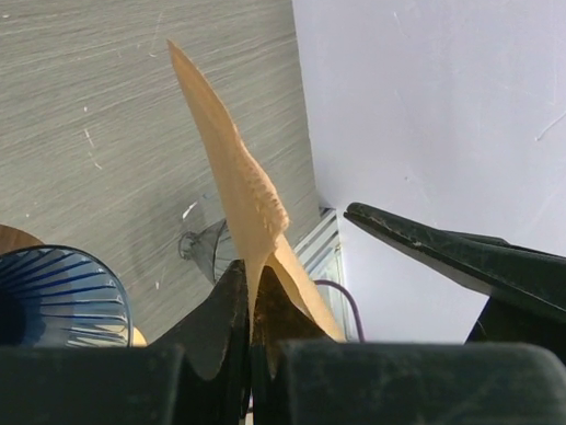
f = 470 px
How far does the spot at pixel (397, 229) lie from the point of view of this shot?
1) 7.5 centimetres 2) 15.3 centimetres 3) 31.3 centimetres 4) 3.7 centimetres
-> 2
Tell me if the spot at pixel (49, 275) is farther away than the spot at pixel (395, 79).
1) Yes 2) No
-> 2
the spot at pixel (432, 154) or the spot at pixel (333, 244) nearer to camera
1) the spot at pixel (333, 244) 2) the spot at pixel (432, 154)
-> 2
